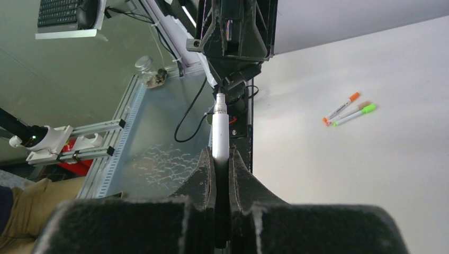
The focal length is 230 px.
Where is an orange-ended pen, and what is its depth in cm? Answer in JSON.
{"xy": [354, 96], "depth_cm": 60.2}
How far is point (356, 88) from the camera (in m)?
0.62
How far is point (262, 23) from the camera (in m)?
0.19
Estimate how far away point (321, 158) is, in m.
0.54
